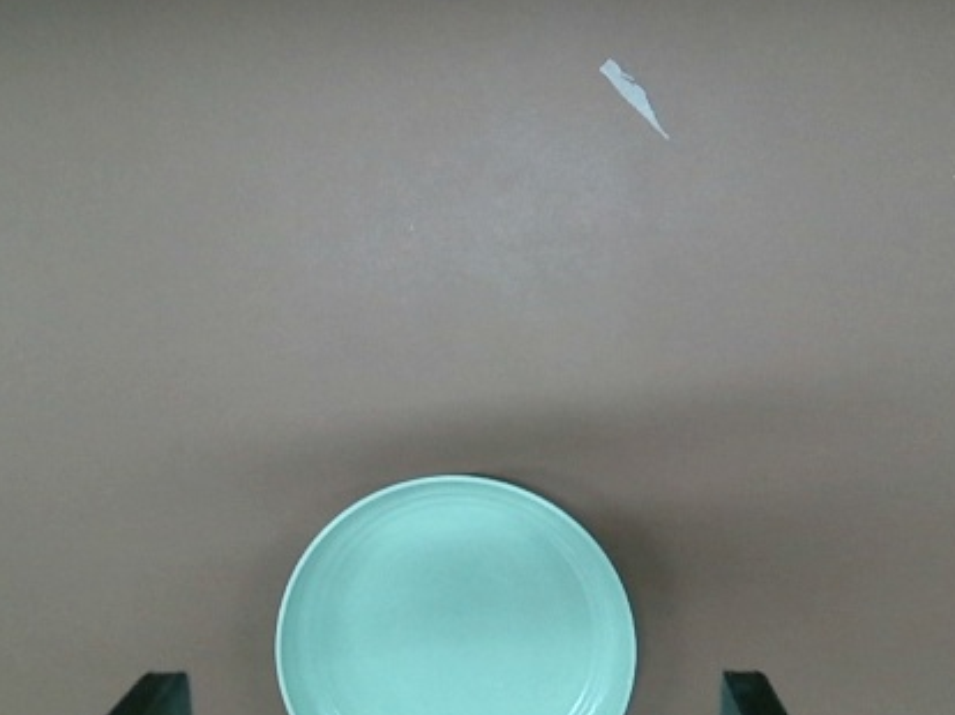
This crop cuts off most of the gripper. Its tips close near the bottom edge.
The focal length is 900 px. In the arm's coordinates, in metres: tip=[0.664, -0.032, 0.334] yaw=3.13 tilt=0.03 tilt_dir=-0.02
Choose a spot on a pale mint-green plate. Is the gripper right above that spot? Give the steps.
Pale mint-green plate: pixel (457, 633)
Spot straight below the gripper: (515, 410)
Offset right in the picture ~ -0.035 m
Offset up in the picture ~ -0.127 m
Picture right, in the arm's axes = (cos(yaw), sin(yaw)) = (cos(3.13), sin(3.13)) = (-1.000, 0.012)
Picture up, in the arm's axes = (-sin(yaw), cos(yaw)) = (-0.012, -1.000)
Move = offset right * picture right + offset up * picture up = -0.035 * (-1.000, 0.012) + (-0.127) * (-0.012, -1.000) = (0.037, 0.127) m
New position = tip + move = (0.664, -0.032) + (0.037, 0.127) = (0.701, 0.095) m
Length of the move = sqrt(0.037**2 + 0.127**2) = 0.132 m
Lined up (within 0.02 m)? 0.132 >= 0.02, so no
